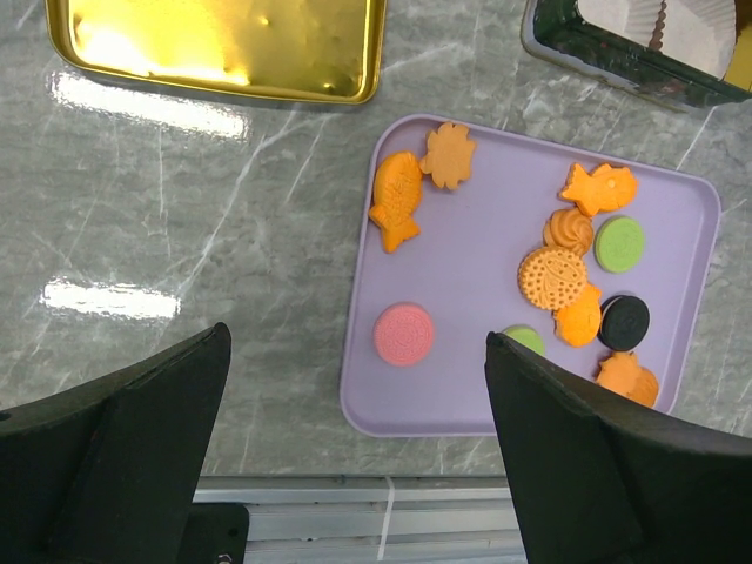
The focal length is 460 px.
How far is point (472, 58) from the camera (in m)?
0.308
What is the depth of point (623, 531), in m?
0.068
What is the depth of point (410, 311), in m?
0.319
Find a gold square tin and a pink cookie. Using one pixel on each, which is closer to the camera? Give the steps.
Gold square tin: at (280, 49), depth: about 27.0 cm
Pink cookie: at (403, 329), depth: about 32.0 cm
Compare the depths: 27.0 < 32.0
Closer: gold square tin
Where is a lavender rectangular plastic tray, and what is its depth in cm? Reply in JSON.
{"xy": [458, 269], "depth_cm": 33.0}
